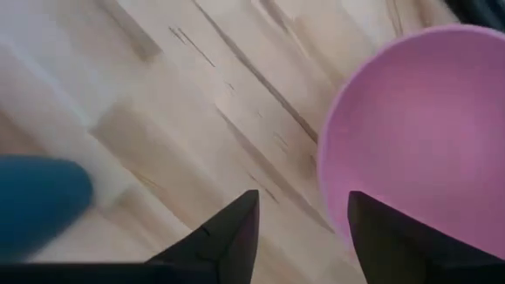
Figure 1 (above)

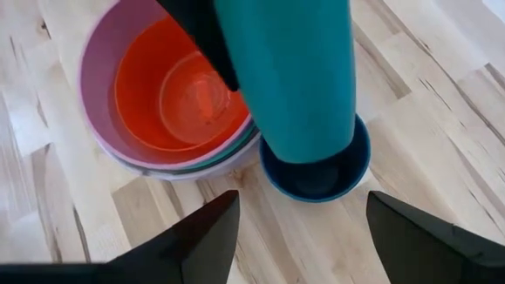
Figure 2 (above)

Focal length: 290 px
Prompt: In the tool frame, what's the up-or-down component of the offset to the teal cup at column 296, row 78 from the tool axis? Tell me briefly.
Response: Nudge it 4.3 cm up.

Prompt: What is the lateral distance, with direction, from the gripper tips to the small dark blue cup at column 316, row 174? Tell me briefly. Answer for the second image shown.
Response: Should be 2.6 cm right.

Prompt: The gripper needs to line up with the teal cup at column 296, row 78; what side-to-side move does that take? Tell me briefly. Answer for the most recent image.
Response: It's 0.2 cm left.

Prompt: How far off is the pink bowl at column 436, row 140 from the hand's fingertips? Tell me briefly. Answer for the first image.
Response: 17.1 cm from the fingertips.

